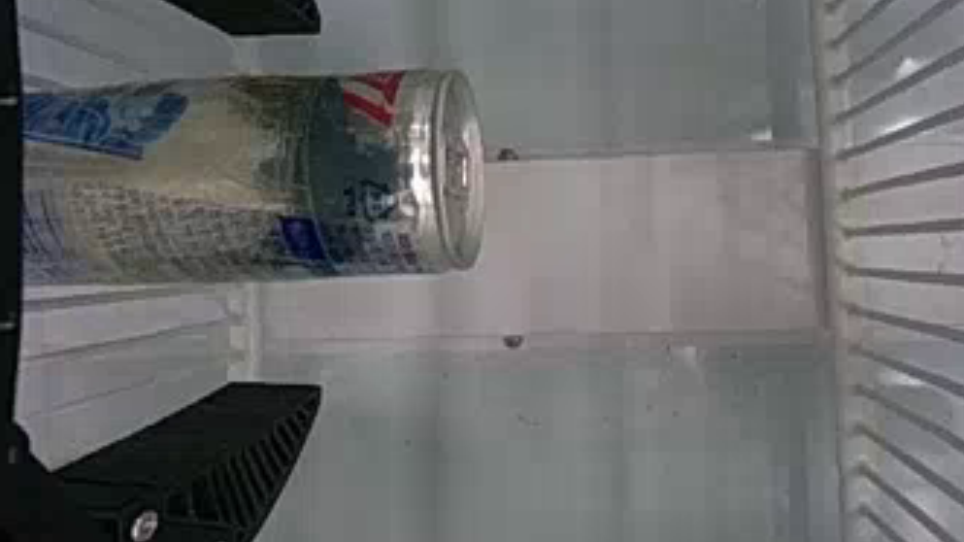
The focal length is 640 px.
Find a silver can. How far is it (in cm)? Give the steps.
Position in the image: (222, 179)
Endpoints: (248, 76), (255, 277)
Apparent size = √((255 − 248)² + (277 − 76)²) = 201 px
Actual size ≈ 4.9 cm
Distance = focal length × actual size / apparent size = 640 × 4.9 / 201 = 15.6 cm
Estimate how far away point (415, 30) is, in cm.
32.4
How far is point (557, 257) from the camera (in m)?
0.302
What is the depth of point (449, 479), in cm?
30.6
